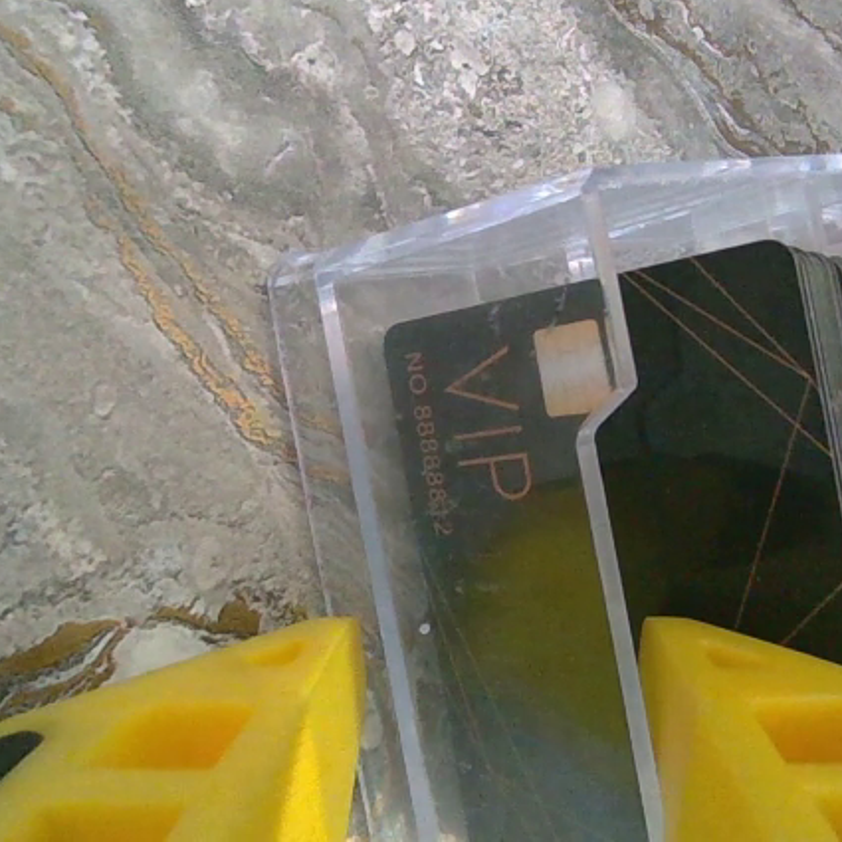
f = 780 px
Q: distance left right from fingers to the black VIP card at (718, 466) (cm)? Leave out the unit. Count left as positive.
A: -2.4
